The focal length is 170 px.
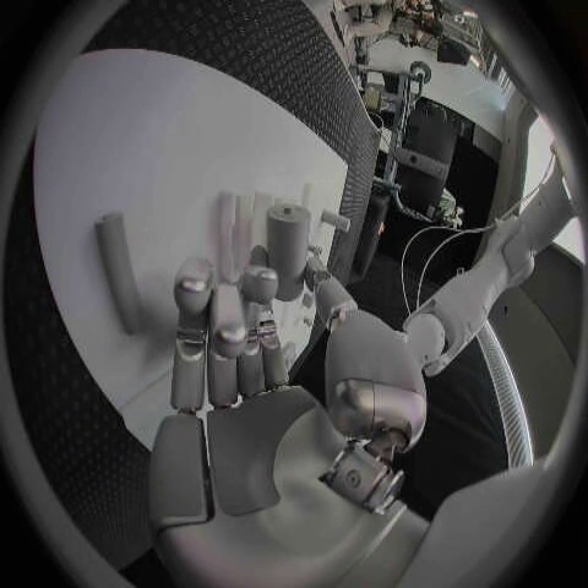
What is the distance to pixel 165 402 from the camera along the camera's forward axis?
11.0cm

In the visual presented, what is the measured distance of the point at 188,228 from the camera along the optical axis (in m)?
0.090

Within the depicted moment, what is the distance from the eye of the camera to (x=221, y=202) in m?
0.103

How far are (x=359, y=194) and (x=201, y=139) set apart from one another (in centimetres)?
46.7

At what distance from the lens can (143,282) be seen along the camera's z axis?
7.5cm

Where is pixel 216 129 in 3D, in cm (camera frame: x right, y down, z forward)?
(-4.5, -8.2, 7.7)

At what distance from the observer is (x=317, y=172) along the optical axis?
0.191 metres

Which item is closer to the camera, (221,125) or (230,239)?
(221,125)

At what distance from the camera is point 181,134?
6.3cm

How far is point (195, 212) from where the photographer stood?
0.295 ft

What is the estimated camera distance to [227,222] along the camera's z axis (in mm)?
114

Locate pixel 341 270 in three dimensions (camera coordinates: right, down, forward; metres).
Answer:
(0.174, -0.062, 0.535)

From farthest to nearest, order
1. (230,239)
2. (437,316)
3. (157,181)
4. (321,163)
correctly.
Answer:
(437,316), (321,163), (230,239), (157,181)

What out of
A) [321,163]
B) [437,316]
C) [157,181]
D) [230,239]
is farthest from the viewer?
[437,316]

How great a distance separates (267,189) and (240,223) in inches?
1.44

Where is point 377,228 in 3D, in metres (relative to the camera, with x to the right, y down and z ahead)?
(0.839, -0.492, 1.389)

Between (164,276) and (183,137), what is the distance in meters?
0.067

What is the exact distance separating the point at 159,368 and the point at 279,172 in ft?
0.550

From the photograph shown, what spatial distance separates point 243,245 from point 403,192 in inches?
47.75

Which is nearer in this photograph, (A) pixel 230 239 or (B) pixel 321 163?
(A) pixel 230 239

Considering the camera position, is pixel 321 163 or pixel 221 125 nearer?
pixel 221 125

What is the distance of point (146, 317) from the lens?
0.082 metres
